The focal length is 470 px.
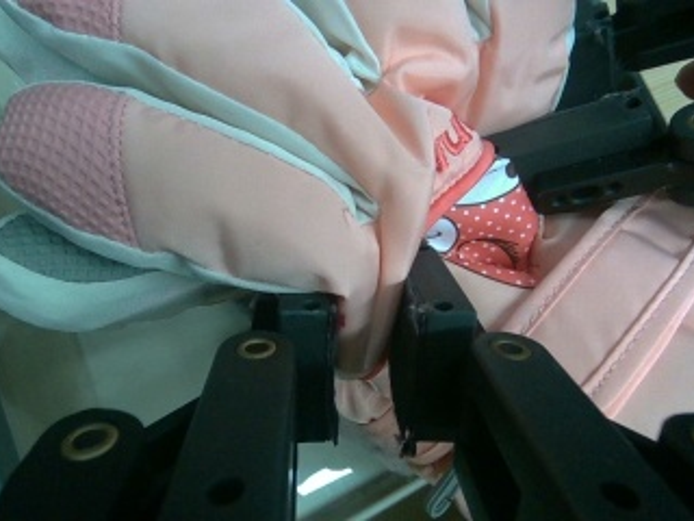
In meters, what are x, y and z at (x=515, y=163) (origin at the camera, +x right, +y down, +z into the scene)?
(0.032, -0.018, 0.092)

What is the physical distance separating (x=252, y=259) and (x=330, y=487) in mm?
126

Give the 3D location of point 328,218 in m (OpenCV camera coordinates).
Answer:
(-0.003, -0.007, 0.074)

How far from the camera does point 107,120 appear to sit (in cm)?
6.5

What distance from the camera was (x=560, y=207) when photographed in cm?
9.5

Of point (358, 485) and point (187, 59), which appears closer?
point (187, 59)

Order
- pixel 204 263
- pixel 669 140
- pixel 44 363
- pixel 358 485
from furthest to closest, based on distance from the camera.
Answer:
1. pixel 358 485
2. pixel 44 363
3. pixel 669 140
4. pixel 204 263

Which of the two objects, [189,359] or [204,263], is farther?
[189,359]

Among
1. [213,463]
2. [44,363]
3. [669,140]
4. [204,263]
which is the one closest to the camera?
[213,463]

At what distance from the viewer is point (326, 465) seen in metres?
0.17

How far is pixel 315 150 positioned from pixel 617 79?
8.9 cm

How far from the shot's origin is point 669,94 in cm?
29.9

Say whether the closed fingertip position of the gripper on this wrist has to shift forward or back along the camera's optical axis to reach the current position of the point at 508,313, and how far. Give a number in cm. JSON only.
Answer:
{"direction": "back", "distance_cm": 2.3}

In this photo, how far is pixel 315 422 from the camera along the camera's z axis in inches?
3.09

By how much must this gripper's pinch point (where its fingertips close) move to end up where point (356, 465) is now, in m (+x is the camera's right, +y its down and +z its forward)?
(0.002, 0.069, 0.061)

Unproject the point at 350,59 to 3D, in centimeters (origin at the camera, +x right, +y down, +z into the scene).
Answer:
(0.0, -3.2, 7.5)

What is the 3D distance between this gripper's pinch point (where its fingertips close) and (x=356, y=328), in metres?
0.03

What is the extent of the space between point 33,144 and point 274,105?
3.5 centimetres

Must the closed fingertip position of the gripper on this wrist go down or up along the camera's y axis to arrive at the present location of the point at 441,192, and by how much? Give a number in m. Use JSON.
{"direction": "up", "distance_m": 0.019}

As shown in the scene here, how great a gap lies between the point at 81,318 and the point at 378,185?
0.06 m

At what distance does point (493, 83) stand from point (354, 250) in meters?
0.05

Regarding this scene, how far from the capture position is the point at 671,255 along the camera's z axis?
10.6cm

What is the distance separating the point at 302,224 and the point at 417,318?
2.3 centimetres

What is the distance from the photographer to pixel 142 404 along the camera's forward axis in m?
0.16

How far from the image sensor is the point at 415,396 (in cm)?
7.7

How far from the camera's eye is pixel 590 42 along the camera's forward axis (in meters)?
0.12
